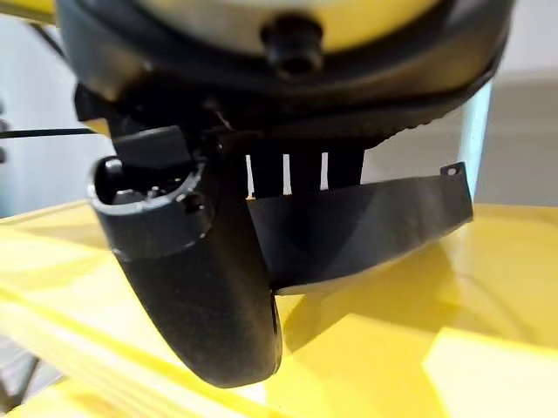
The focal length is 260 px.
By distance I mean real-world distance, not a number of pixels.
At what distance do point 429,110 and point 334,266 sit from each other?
4.8 centimetres

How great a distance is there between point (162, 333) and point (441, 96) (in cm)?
8.2

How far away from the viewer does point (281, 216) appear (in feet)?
0.275

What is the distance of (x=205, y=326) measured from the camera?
6.0 centimetres

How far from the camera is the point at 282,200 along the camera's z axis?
0.086 metres

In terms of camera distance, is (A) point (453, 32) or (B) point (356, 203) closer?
(A) point (453, 32)

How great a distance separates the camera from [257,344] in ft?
0.219

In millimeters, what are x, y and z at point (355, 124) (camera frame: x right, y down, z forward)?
(19, -23, 65)

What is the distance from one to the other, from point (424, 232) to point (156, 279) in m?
0.097

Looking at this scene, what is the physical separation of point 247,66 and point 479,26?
4.5 centimetres

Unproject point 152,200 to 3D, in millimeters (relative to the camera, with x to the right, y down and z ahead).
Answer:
(-25, -3, 52)

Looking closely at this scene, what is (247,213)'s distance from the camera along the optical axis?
67 millimetres

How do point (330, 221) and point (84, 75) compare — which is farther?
point (330, 221)

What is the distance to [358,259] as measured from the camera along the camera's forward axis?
0.278 feet

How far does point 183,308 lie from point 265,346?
0.080 ft

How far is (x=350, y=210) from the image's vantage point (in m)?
0.089

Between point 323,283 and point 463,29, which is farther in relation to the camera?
point 323,283

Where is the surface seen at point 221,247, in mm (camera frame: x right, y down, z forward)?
(-13, 6, 57)

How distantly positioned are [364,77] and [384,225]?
0.053 meters

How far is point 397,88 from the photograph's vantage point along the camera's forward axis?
0.055 meters

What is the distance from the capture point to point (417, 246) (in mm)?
100
